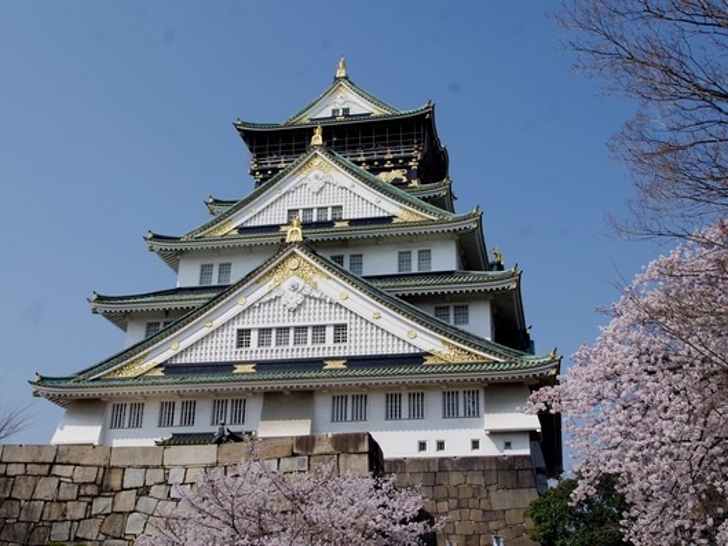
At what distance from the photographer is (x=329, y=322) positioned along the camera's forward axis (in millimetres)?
27693

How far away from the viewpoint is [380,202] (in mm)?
32994

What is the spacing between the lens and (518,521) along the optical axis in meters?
23.0

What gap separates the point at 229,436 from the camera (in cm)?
2065

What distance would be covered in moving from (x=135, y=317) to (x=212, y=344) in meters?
5.60

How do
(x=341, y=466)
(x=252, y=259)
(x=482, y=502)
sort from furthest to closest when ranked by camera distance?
(x=252, y=259)
(x=482, y=502)
(x=341, y=466)

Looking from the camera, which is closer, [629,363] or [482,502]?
[629,363]

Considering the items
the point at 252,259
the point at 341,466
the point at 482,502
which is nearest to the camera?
the point at 341,466

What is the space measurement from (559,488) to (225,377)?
11.1m

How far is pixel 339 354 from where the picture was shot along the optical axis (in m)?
27.2

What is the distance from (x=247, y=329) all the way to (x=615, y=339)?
14427 millimetres

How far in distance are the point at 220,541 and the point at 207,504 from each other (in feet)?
2.04

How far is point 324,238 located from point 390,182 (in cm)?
617

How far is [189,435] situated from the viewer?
26791 millimetres

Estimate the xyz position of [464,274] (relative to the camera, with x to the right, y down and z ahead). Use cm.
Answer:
(340, 5, 3018)

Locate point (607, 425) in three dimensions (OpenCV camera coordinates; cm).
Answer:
(428, 269, 1564)

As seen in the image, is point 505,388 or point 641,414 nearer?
point 641,414

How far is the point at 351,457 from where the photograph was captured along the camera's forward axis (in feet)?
45.4

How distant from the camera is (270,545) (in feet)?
38.2

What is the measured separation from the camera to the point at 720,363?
12095mm

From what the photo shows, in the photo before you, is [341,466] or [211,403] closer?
[341,466]

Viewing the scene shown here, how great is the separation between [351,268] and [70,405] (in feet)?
35.0

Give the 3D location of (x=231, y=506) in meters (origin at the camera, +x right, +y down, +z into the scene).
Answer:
(-1.80, 3.19, 12.22)
